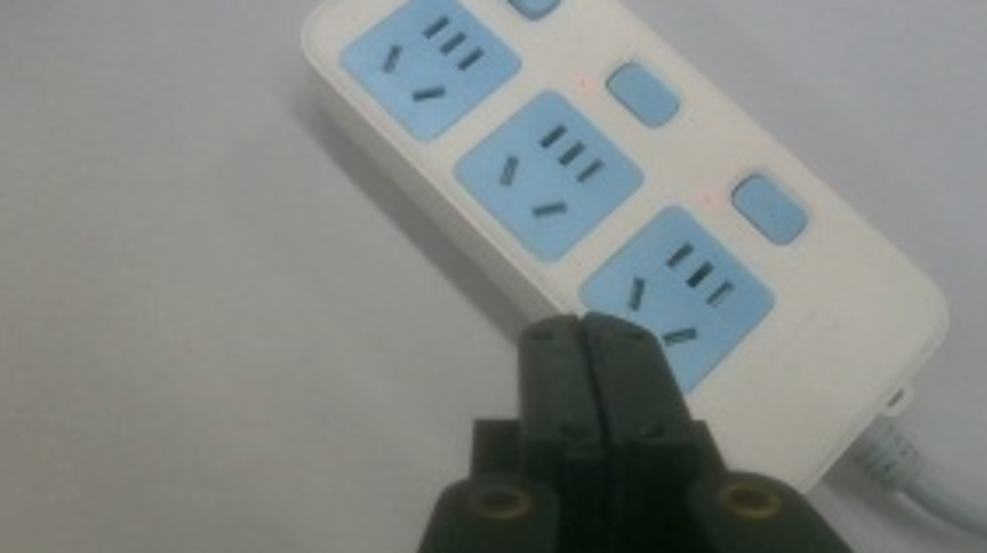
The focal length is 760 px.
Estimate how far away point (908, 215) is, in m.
0.217
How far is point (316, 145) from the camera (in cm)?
21.4
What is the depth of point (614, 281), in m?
0.176
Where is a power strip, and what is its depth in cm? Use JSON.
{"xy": [614, 194], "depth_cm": 18.2}
